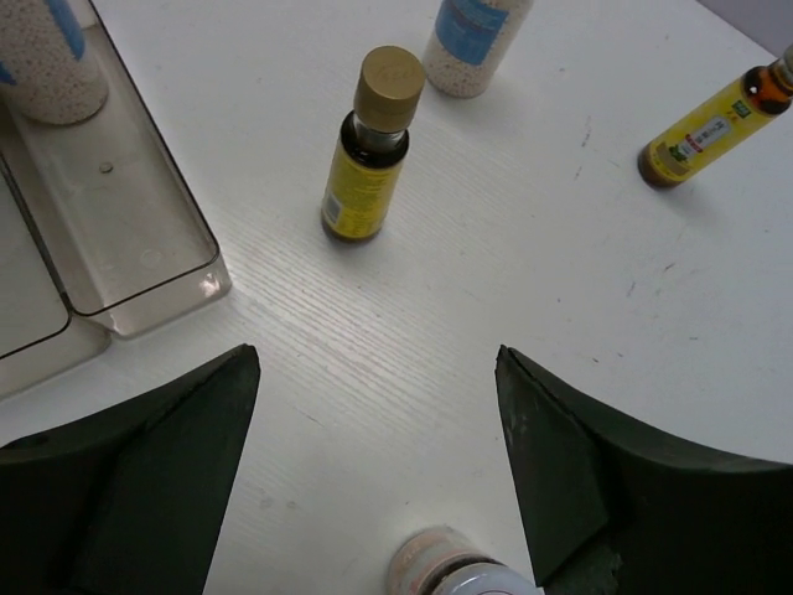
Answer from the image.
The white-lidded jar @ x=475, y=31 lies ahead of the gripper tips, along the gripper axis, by 0.274 m.
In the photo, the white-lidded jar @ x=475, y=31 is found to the right of the gripper.
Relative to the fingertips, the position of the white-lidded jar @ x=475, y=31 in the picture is higher.
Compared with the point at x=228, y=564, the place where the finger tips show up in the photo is higher.
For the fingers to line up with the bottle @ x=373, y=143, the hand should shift 0.006 m left.
